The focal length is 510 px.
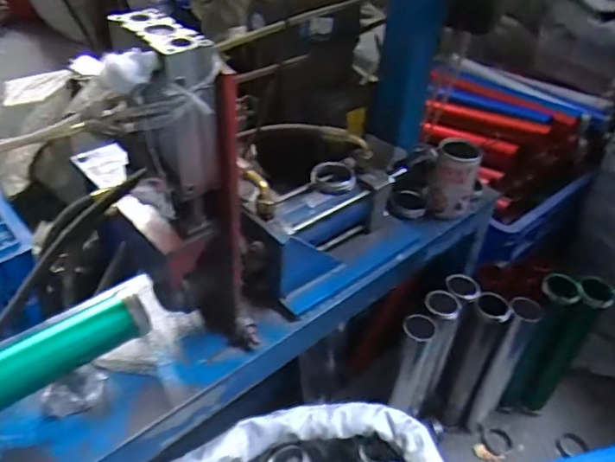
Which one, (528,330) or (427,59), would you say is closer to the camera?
(427,59)

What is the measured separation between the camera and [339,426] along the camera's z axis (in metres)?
0.615

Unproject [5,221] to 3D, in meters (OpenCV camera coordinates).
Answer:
(-0.523, -0.016, 0.890)

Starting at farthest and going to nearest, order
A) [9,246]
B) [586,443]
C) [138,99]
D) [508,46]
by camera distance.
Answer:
[508,46] → [586,443] → [9,246] → [138,99]

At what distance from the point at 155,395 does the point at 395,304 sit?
0.597 metres

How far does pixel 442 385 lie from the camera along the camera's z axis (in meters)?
0.977

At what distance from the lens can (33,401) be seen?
1.720 ft

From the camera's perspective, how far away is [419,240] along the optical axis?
0.759 m

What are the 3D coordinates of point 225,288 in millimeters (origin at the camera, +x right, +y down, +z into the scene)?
(-92, 64, 573)

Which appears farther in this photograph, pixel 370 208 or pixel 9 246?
pixel 9 246

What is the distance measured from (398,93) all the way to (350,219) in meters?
0.220

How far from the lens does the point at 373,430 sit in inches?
23.83

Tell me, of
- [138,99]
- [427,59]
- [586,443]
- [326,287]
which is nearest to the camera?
[138,99]

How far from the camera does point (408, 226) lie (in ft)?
2.551

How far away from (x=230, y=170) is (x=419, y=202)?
0.436 m

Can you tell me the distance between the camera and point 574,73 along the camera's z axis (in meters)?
1.289

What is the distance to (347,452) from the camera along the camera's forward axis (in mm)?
645

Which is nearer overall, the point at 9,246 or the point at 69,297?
the point at 69,297

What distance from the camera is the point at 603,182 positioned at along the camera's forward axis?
1.038 m

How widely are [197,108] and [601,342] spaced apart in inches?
42.32

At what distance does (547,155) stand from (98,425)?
97.0 cm

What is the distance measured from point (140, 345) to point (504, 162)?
0.794 m

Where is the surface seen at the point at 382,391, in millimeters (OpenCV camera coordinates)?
(134, 288, 922)
